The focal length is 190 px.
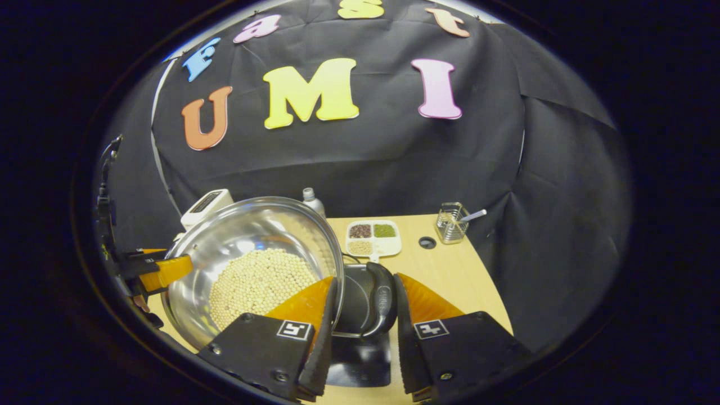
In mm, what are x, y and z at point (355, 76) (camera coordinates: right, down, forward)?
(-23, -517, 472)

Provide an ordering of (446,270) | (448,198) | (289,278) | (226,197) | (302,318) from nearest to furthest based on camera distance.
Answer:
(302,318), (289,278), (446,270), (226,197), (448,198)

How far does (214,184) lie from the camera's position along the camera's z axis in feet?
1.958

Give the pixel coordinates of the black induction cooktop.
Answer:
(360, 360)

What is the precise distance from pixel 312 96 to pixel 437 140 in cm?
49.3

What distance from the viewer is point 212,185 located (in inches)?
23.44

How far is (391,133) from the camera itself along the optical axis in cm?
58.4

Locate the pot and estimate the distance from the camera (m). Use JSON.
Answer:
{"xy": [242, 231], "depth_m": 0.226}

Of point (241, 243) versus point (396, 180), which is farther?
point (396, 180)

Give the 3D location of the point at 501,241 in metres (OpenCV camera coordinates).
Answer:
(0.710, 0.197, 0.694)

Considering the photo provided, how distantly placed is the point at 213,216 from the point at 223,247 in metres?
0.058

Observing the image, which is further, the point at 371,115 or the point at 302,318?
the point at 371,115

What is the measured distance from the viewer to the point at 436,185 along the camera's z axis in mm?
683

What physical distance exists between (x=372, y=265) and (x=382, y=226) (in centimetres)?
43.6

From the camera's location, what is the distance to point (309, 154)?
24.73 inches

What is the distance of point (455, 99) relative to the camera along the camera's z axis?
480mm

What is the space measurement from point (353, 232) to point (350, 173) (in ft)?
0.851

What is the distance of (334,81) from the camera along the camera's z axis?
0.483m

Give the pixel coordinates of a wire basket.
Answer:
(451, 224)

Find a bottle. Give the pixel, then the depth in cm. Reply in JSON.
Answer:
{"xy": [312, 199], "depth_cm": 44.2}

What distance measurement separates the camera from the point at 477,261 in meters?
0.402
